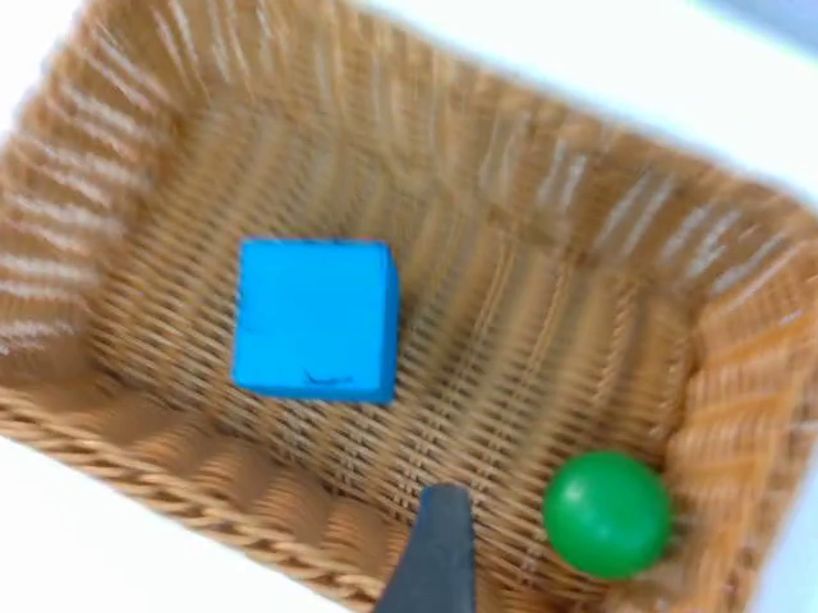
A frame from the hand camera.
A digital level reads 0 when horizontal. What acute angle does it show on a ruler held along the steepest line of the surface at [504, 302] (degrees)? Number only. 2
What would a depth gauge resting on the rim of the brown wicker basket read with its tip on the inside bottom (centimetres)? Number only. 5.5
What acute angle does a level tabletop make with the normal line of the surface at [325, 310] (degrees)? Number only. 89
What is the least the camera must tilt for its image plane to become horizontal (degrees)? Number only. 9
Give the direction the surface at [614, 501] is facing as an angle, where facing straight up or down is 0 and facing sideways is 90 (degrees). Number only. 9
